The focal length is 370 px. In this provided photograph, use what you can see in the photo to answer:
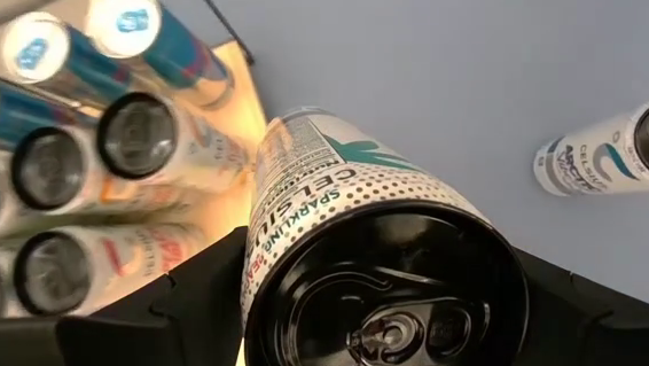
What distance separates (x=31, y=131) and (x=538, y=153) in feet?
1.41

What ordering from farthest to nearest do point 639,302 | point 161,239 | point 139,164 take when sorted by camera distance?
1. point 161,239
2. point 139,164
3. point 639,302

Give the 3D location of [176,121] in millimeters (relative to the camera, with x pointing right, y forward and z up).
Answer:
(-91, 226, 38)

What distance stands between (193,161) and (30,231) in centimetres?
12.1

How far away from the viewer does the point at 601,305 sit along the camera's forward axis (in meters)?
0.06

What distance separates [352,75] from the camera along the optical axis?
41.7cm

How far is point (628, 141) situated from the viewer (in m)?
0.23

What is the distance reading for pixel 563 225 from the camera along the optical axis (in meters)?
0.37

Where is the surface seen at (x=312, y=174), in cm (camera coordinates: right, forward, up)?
(-0.3, 8.7, 0.2)

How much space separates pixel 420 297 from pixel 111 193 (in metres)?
0.24

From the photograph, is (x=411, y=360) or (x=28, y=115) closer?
(x=411, y=360)

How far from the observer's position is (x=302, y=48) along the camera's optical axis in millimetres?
429

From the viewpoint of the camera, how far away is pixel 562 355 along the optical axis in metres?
0.06

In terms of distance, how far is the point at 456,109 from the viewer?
39.7 centimetres

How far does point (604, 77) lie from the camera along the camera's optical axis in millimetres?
380

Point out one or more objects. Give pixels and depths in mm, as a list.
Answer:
- white can (377, 270): 71 mm

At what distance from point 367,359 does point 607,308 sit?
4.3cm
